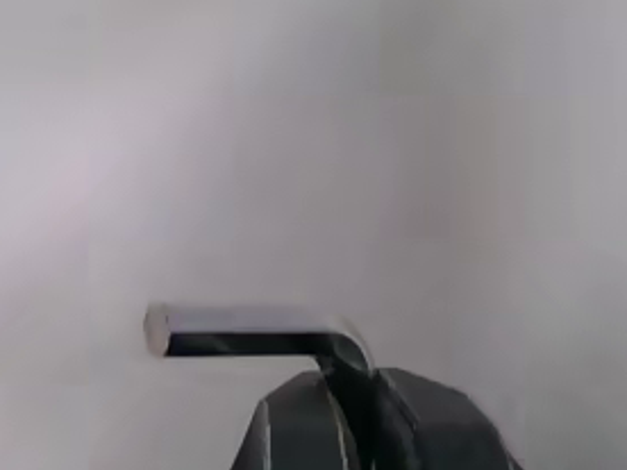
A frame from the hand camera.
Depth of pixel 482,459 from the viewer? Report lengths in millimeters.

73 mm

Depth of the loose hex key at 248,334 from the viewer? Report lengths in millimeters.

98 mm

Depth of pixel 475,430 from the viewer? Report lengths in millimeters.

77 mm

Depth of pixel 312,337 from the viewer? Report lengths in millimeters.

94 mm

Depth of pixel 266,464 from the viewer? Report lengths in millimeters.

72 mm

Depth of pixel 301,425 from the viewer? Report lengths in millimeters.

77 mm

